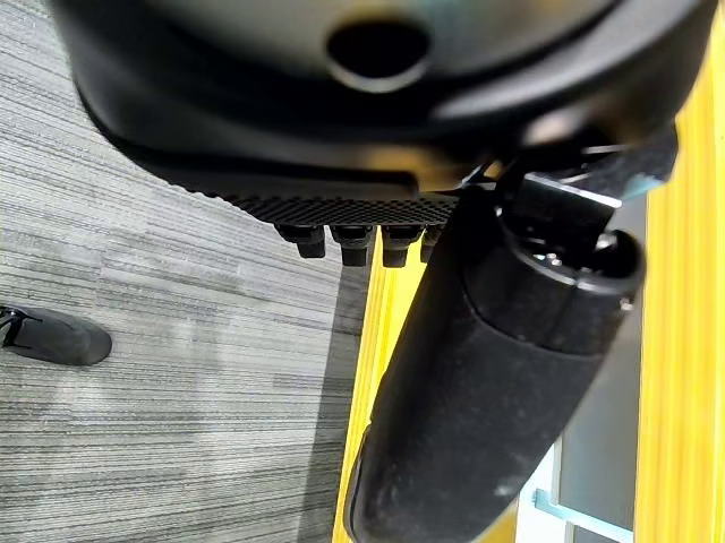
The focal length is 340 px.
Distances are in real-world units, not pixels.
Distance from the point at (x=57, y=246) to the point at (x=258, y=353)?
=> About 323 mm, straight-line.
Tell me how far it is between the point at (x=256, y=393) and the point at (x=44, y=508).
=> My estimate is 299 mm.
Please estimate how far the point at (x=344, y=421) lies from the point at (x=694, y=256).
=> Best guess: 621 mm.
Where along the depth axis is the point at (x=694, y=256), counting from the camera?
=> Its depth is about 260 mm.
